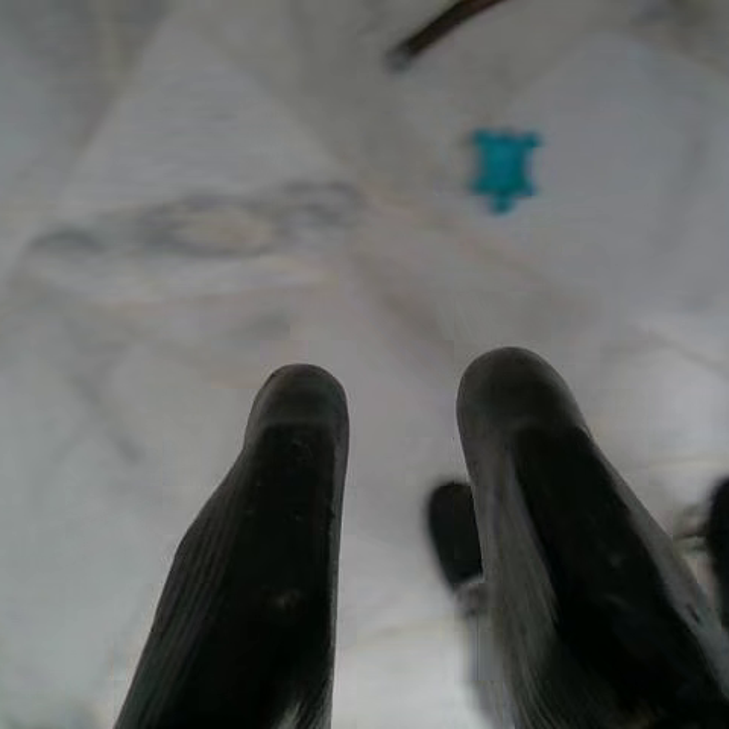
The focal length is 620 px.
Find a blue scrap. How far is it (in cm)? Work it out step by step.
Pixel: (503, 178)
Edges: (502, 213), (507, 131)
Span in the image = √((507 - 502)² + (213 - 131)²) = 82 px
Actual span ≈ 9.1 cm
Depth = focal length × actual span / span in the image = 620 × 9.1 / 82 = 68.8 cm
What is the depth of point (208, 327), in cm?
67.4
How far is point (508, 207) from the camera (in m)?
0.65
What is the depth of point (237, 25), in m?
0.77
